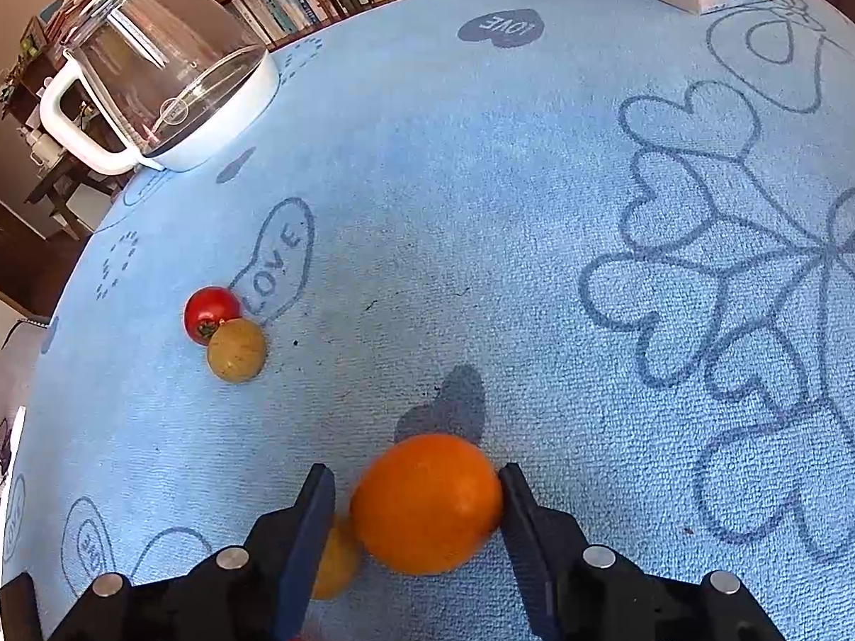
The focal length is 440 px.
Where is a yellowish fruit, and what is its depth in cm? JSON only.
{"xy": [237, 348], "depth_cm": 16.8}
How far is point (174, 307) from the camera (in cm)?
22.9
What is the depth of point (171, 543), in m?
0.16
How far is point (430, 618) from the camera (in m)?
0.11
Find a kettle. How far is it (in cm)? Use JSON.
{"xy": [174, 69], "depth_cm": 25.2}
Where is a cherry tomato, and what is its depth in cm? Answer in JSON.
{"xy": [210, 307], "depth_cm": 18.5}
